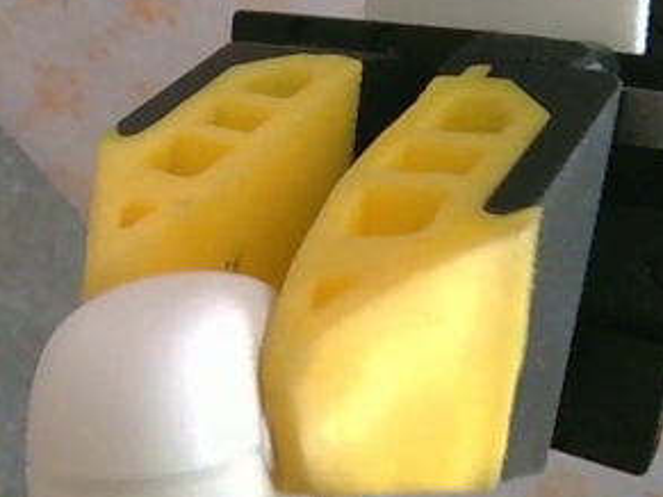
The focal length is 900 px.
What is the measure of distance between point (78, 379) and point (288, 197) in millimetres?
48

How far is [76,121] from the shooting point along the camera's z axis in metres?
0.78

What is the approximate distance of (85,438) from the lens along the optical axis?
77 millimetres

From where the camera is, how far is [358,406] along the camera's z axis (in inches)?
3.67

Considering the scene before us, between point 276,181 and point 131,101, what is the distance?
68.3 cm

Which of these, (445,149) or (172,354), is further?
(445,149)

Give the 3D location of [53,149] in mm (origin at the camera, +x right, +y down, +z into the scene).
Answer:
(-252, -90, 797)

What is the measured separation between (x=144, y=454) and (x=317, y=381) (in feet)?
0.07

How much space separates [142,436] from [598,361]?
0.319 feet

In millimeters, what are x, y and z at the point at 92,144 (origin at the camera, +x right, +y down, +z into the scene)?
(-215, -93, 791)

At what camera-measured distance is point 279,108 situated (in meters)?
0.13

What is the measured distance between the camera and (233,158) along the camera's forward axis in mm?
116

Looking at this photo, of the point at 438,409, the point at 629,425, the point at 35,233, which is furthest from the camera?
the point at 35,233

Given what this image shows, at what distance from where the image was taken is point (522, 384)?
11.3 centimetres

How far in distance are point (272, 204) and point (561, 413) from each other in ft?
0.23

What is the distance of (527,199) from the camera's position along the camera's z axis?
10.4 cm

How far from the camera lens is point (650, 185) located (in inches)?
6.03

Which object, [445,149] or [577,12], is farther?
[577,12]

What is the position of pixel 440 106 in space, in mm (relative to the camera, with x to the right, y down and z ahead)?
(15, -19, 125)

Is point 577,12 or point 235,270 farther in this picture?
point 577,12

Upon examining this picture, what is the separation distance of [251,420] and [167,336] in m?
0.01

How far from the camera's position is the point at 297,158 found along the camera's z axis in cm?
12.1

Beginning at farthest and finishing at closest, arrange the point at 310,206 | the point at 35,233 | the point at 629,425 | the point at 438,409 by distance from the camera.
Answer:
the point at 35,233, the point at 629,425, the point at 310,206, the point at 438,409
